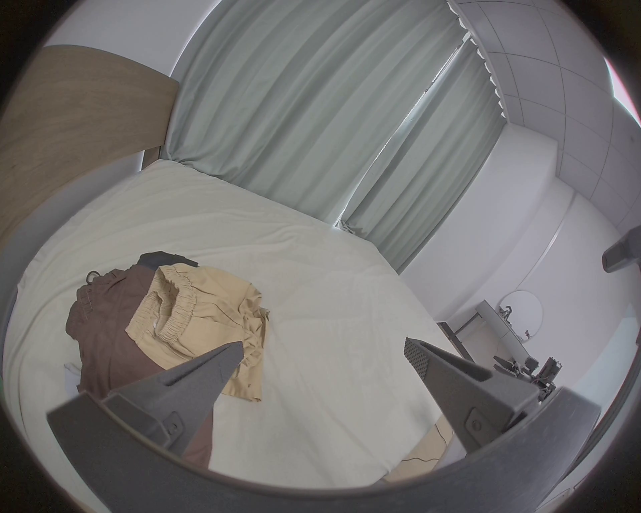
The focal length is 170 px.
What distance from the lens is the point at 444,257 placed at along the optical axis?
6.278ft

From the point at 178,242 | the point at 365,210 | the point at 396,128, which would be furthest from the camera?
the point at 365,210

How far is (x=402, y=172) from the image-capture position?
4.422ft

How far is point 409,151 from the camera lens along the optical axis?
1220 mm

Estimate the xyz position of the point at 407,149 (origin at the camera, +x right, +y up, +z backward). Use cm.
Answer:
(73.4, 90.2, -121.4)

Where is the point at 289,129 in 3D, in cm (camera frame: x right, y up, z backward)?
(-19.6, 81.8, -95.1)

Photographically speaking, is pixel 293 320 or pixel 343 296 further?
pixel 343 296

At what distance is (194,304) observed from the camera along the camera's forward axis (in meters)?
0.22

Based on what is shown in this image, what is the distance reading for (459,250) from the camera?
70.42 inches

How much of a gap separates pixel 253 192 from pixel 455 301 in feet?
8.40

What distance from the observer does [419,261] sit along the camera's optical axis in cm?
215.1

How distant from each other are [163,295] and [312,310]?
424 mm

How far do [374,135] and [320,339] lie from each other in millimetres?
1383

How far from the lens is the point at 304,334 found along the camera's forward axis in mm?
466

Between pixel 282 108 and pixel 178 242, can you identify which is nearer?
pixel 178 242

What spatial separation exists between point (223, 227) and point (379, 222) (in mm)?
1505

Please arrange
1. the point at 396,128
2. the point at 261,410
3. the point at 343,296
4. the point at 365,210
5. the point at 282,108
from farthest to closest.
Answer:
the point at 365,210 → the point at 396,128 → the point at 282,108 → the point at 343,296 → the point at 261,410

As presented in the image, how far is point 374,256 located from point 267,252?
3.506 feet

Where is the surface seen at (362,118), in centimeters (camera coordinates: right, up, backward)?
(30.0, 98.5, -100.4)

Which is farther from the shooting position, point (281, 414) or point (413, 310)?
point (413, 310)

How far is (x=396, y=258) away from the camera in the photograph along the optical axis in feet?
6.87

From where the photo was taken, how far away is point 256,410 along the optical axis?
0.25 meters

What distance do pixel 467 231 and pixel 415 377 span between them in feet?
6.68
